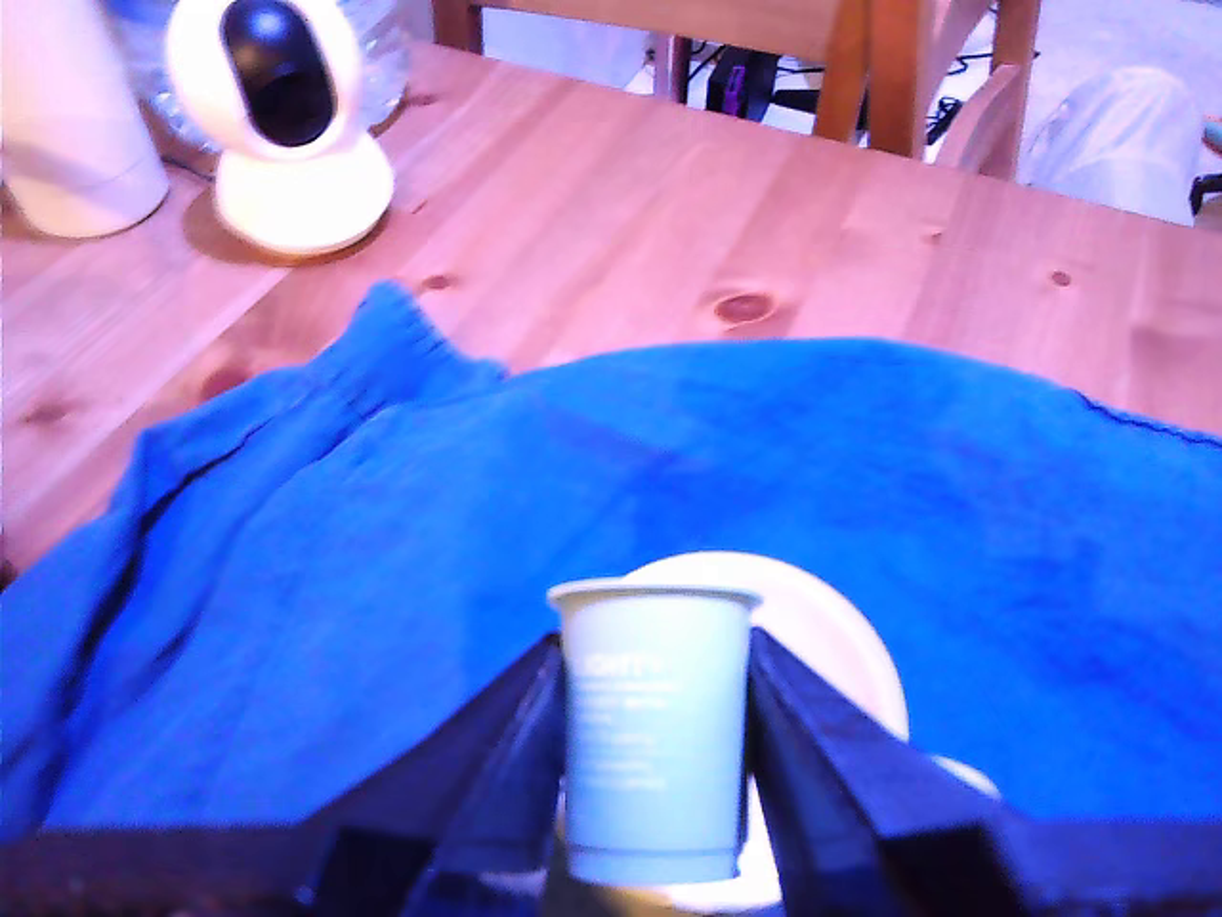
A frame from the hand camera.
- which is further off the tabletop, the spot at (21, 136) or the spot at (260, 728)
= spot at (21, 136)
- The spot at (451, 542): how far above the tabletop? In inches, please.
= 2
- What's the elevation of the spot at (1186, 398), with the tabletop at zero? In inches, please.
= 0
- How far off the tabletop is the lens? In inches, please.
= 10
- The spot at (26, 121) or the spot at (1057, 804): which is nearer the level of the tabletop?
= spot at (1057, 804)
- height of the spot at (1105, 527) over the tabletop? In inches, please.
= 1
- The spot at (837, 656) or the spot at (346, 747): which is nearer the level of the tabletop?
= spot at (346, 747)
